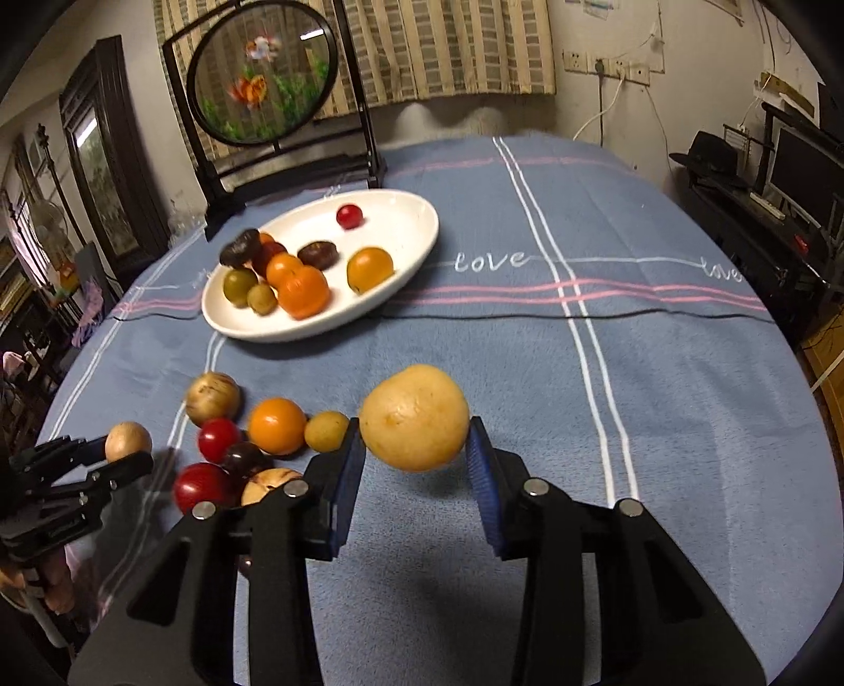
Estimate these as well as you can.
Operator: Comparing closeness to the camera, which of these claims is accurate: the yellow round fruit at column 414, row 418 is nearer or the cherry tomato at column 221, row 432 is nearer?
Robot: The yellow round fruit is nearer.
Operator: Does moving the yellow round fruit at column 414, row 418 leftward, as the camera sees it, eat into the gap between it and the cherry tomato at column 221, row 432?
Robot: Yes.
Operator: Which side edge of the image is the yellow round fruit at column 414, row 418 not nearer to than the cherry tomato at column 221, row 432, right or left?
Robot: Left.
